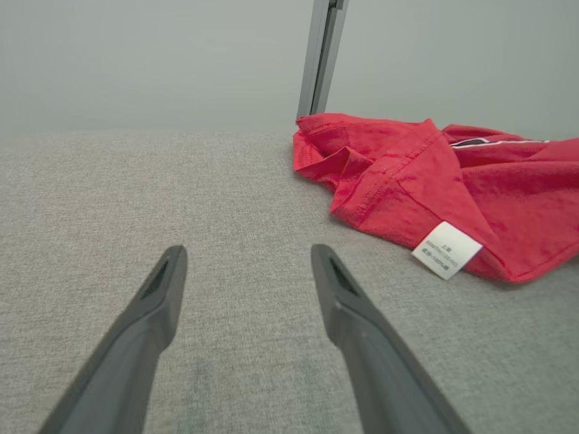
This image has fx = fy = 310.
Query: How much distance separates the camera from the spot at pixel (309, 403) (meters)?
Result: 0.137 m
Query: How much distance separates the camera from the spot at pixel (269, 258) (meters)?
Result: 0.192 m
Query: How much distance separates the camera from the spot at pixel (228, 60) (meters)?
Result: 0.528 m
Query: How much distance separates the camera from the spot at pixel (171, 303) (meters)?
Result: 0.081 m
